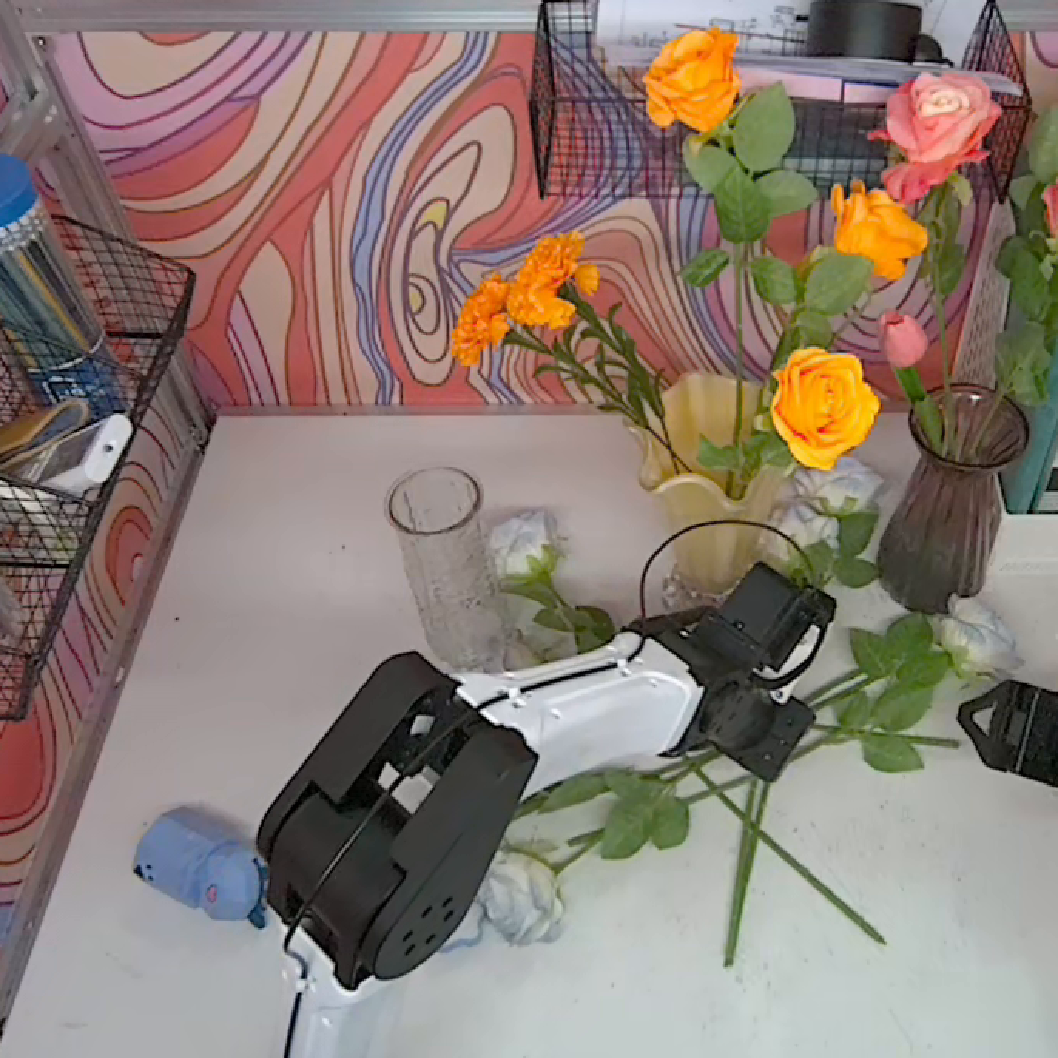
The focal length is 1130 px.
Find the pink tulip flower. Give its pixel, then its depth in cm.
(906, 341), 85.2 cm
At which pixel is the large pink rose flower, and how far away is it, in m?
(936, 127), 0.759 m
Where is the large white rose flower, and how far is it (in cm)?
(890, 667), 100.3 cm
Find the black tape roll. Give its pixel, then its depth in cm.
(836, 23), 83.5 cm
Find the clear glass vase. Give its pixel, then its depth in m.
(441, 531), 0.883 m
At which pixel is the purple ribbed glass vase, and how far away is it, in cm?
(944, 529), 97.3 cm
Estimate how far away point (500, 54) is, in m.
0.971
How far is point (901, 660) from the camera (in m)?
1.003
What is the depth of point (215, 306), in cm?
116.0
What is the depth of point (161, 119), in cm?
100.1
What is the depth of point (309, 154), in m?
1.035
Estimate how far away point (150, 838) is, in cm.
87.0
